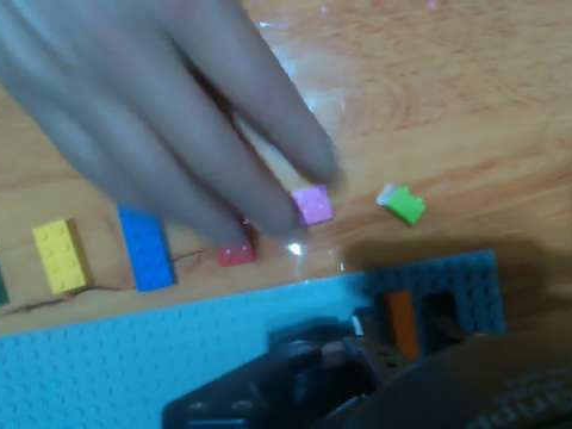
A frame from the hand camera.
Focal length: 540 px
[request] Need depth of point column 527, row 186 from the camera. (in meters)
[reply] Point column 527, row 186 sits about 0.254 m away.
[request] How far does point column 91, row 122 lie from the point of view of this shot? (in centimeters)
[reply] 18.1 cm.
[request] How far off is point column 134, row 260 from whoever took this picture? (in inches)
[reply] Looks like 10.1 in.
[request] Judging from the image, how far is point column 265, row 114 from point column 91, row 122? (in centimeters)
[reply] About 5.7 cm, straight-line.
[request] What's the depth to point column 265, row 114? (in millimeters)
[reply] 183 mm or so.
